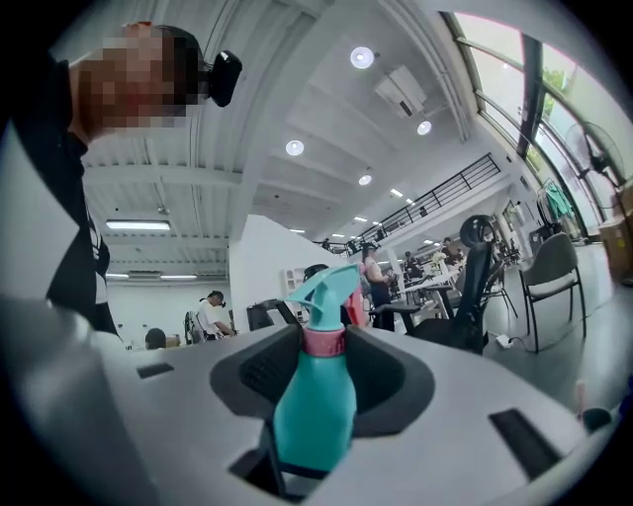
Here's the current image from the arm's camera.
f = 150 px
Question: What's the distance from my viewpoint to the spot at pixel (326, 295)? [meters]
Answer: 0.105 meters

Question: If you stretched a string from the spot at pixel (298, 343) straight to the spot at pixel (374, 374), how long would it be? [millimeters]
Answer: 57 millimeters

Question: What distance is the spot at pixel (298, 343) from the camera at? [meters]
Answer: 0.099 meters

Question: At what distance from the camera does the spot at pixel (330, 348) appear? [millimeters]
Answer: 94 millimeters

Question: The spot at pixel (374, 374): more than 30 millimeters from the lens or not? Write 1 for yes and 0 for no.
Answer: 1

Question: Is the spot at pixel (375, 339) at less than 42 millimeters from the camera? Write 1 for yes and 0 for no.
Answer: 0

